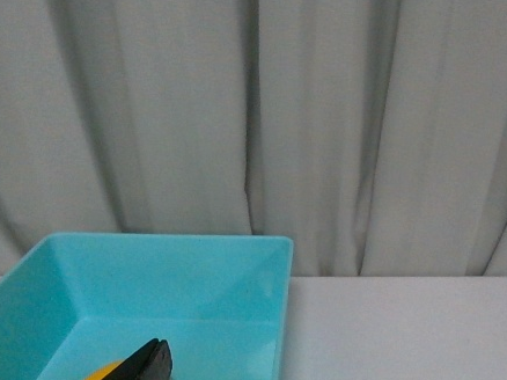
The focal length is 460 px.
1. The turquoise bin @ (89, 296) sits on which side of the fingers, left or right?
Left, judging by the image.
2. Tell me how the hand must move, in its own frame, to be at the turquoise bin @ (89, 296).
You'd move 8.9 inches to the left, 8.1 inches down and 11.7 inches forward.
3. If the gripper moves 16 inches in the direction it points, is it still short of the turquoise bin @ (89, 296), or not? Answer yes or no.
no
